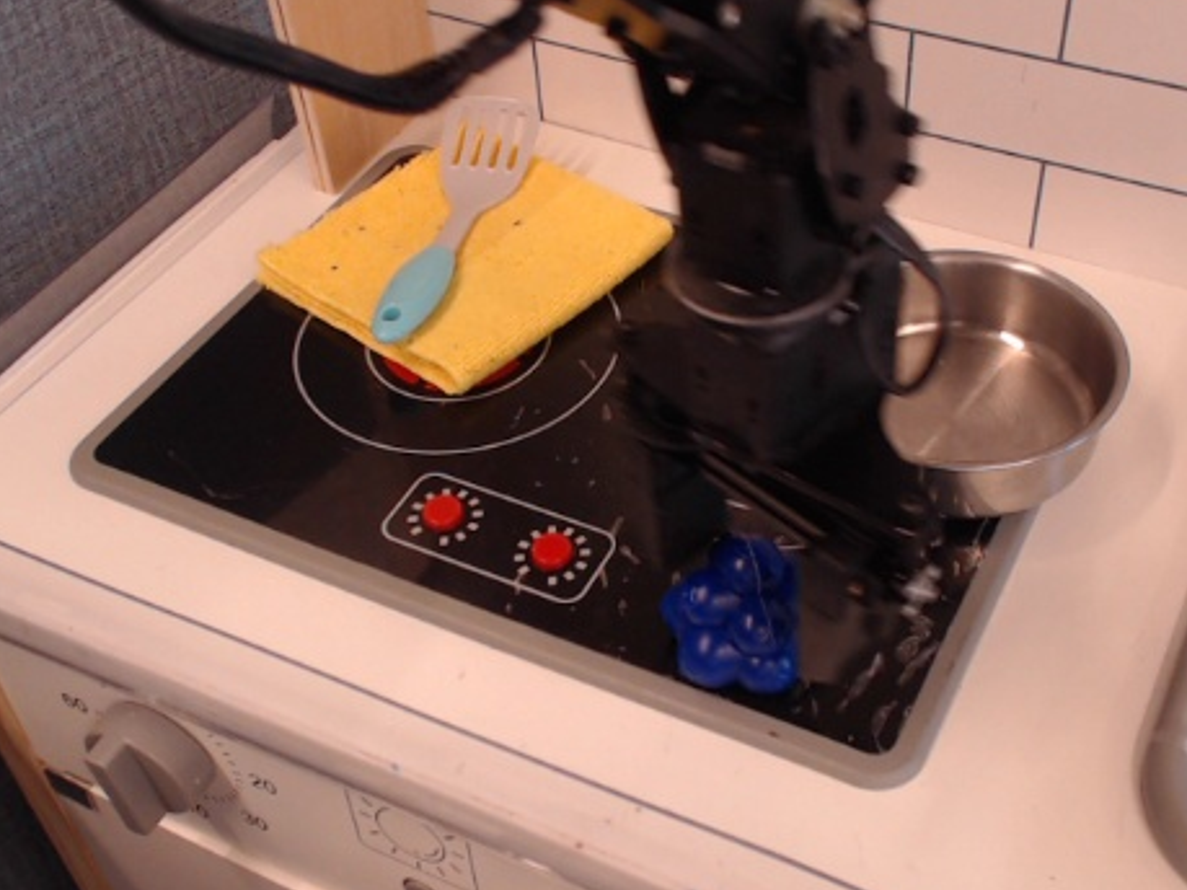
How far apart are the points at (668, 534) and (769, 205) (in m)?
0.13
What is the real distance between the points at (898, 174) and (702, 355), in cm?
6.1
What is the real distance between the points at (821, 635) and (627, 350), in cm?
8.6
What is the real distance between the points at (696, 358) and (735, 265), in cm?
3.6
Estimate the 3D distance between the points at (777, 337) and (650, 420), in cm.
6.7
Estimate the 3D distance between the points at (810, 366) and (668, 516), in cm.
8.0
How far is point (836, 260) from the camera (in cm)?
34.4
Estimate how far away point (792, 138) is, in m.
0.32
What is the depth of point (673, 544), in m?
0.43
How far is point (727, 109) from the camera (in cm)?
32.7
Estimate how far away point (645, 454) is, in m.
0.40
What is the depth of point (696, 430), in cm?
39.9
